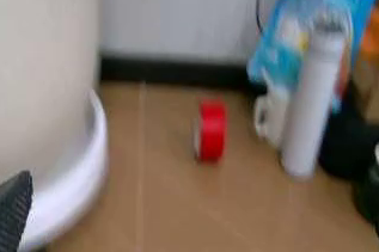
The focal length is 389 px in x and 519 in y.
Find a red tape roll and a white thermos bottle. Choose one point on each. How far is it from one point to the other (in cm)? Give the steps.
Red tape roll: at (211, 130), depth ≈ 73.8 cm
White thermos bottle: at (304, 98), depth ≈ 71.6 cm
Gap across the image ≈ 17.5 cm
Depth gap = 73.8 - 71.6 = 2.2 cm
Total distance = √(gap across the image² + depth gap²) = √(17.5² + 2.2²) = 17.6 cm
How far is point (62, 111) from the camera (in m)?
0.503
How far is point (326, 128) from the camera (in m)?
0.761
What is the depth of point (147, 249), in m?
0.633
